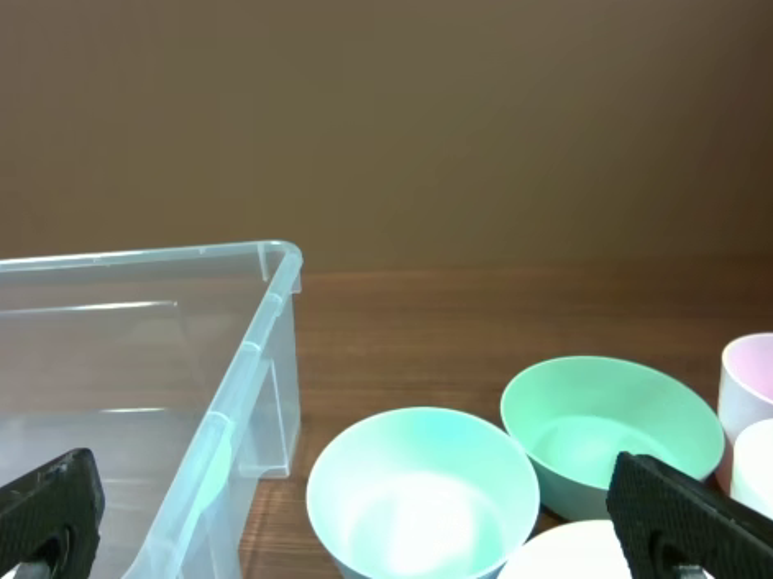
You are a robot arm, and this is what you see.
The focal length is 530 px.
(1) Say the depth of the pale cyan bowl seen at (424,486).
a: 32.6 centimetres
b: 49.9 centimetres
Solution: a: 32.6 centimetres
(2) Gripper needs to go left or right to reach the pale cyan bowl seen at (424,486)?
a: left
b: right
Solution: b: right
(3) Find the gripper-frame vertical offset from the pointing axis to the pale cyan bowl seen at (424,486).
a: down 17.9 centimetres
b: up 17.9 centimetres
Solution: a: down 17.9 centimetres
